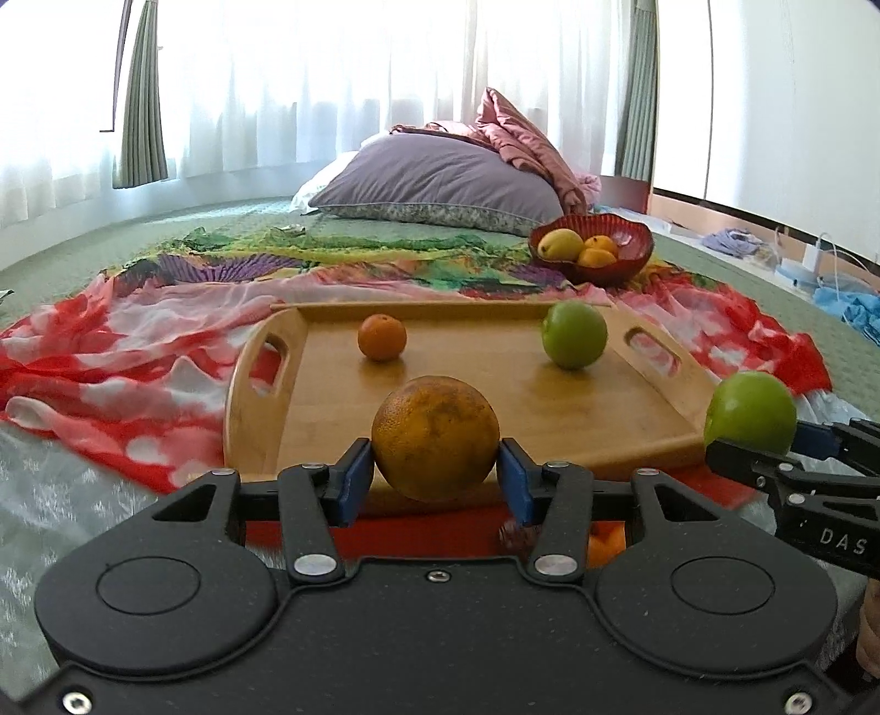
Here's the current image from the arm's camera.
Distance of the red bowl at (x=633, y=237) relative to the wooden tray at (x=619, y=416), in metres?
0.474 metres
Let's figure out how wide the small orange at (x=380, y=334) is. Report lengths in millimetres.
40 millimetres
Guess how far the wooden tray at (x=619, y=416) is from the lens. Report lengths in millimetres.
281 millimetres
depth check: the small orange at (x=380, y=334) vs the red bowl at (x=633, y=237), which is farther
the red bowl
